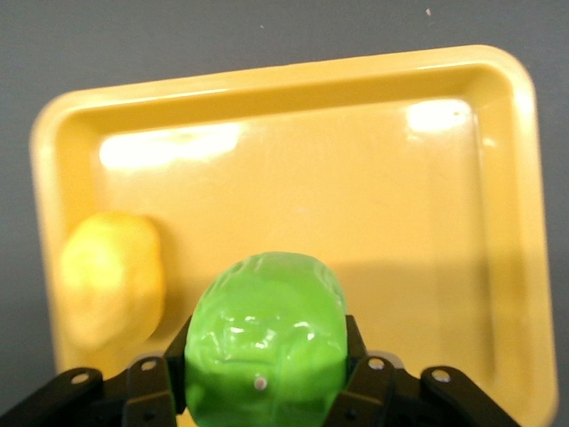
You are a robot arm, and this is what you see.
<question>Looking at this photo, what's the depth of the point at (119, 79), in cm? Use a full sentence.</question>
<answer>The distance from the camera to the point at (119, 79) is 25.3 centimeters.</answer>
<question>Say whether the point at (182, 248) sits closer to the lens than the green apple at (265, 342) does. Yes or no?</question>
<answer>No.</answer>
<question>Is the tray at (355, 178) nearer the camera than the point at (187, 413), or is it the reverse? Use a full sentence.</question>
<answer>Of the tray at (355, 178) and the point at (187, 413), the shallower in depth is the point at (187, 413).</answer>
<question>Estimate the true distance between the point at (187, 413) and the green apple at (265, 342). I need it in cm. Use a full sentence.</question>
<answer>The estimated distance from the green apple at (265, 342) to the point at (187, 413) is 9.3 centimeters.</answer>
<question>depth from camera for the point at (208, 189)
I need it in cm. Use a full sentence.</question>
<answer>The distance from the camera to the point at (208, 189) is 25.1 centimeters.</answer>
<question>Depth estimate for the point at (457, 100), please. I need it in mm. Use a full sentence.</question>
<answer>The camera sees the point at (457, 100) at a depth of 245 millimeters.</answer>
